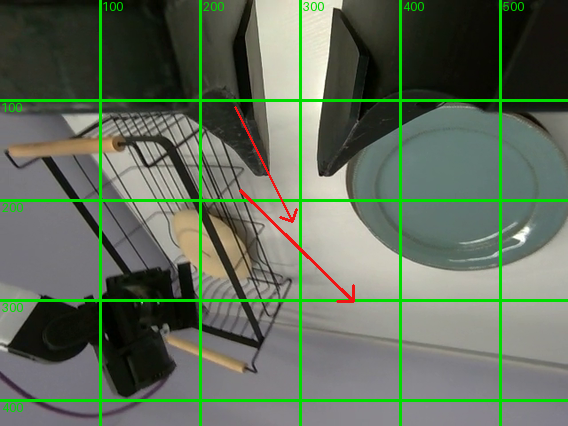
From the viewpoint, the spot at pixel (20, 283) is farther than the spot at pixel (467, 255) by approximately 28.1 cm.
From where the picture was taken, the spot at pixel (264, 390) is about 76.4 cm away.
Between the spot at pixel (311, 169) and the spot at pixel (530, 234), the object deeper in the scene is the spot at pixel (311, 169).
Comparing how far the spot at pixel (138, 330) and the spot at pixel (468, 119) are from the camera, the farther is the spot at pixel (138, 330).
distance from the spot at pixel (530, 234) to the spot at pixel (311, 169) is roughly 28.0 cm
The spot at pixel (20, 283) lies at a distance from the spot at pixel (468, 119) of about 84.5 cm.
